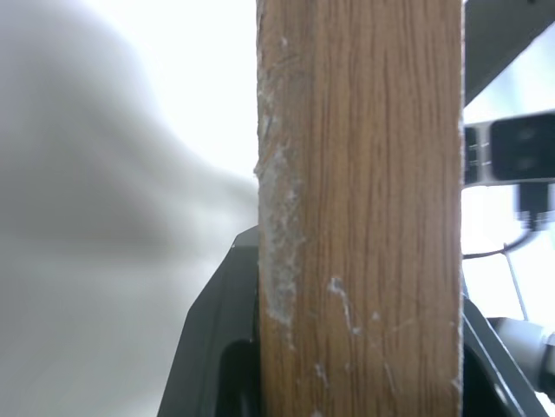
Compared with the spot at (146, 137), the spot at (205, 196) is farther from the lens by 27 mm.
Compared with the spot at (297, 121), the spot at (186, 207) is farther from the lens by 109 mm.
Compared with the spot at (123, 148), the spot at (173, 122) is farther from the lens by 25 mm.
